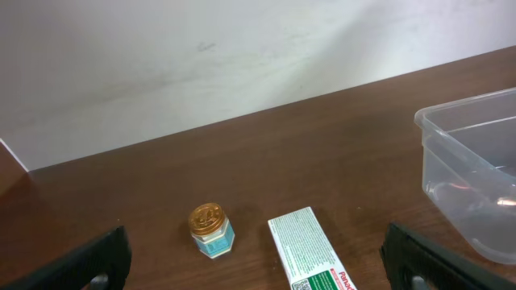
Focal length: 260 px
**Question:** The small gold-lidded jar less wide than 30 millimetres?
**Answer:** no

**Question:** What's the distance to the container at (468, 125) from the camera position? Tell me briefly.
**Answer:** 278 millimetres from the camera.

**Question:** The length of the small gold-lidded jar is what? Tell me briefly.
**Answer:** Approximately 59 millimetres.

